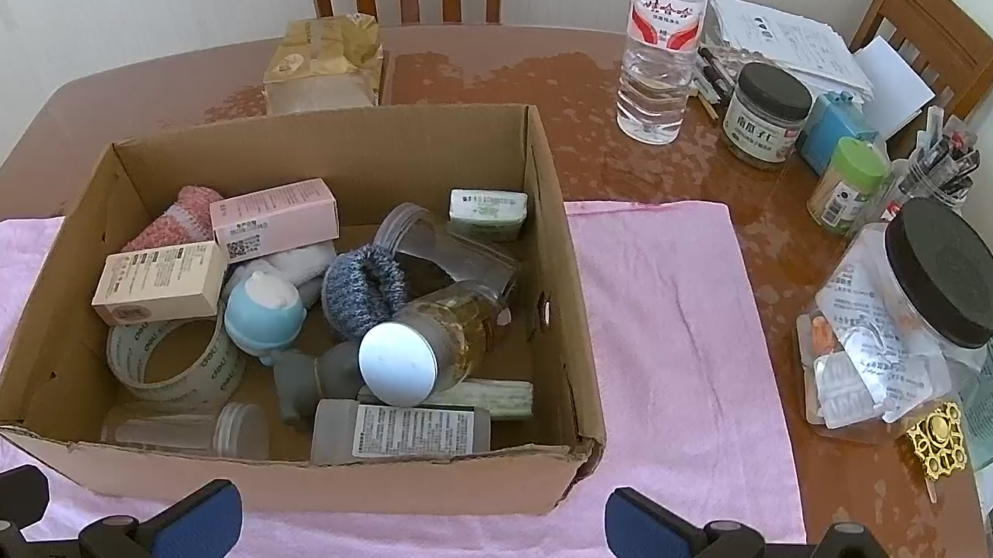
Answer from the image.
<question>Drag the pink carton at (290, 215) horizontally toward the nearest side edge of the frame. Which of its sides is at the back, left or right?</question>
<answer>Right.</answer>
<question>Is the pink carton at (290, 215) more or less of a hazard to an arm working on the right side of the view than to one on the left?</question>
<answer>Less.</answer>
